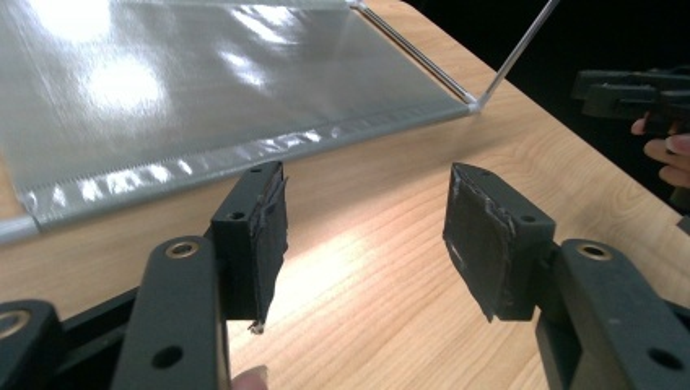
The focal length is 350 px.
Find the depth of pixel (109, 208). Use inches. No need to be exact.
roughly 8 in

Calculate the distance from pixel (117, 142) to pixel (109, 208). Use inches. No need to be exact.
roughly 2 in

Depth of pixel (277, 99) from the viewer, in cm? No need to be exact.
roughly 32 cm

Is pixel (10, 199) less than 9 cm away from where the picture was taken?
no

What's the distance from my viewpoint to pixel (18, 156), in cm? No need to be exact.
roughly 20 cm

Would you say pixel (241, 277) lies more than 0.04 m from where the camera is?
yes

